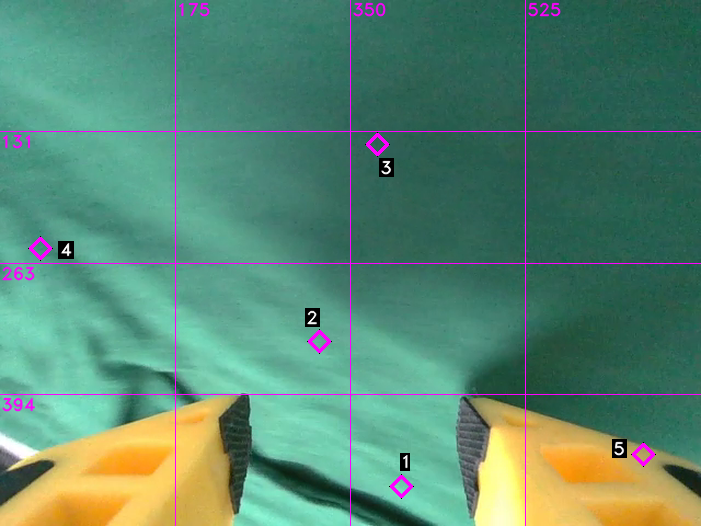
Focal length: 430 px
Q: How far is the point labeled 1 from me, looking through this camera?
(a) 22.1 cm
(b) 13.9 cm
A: b
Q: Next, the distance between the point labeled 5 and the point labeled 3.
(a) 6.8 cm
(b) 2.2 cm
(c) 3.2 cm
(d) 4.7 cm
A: a
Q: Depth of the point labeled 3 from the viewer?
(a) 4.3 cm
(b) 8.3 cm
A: b
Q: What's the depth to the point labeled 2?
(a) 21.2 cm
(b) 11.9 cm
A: b
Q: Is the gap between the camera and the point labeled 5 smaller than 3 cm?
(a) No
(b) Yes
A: a
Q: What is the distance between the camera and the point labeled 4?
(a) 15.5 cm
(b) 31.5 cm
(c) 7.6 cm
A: a
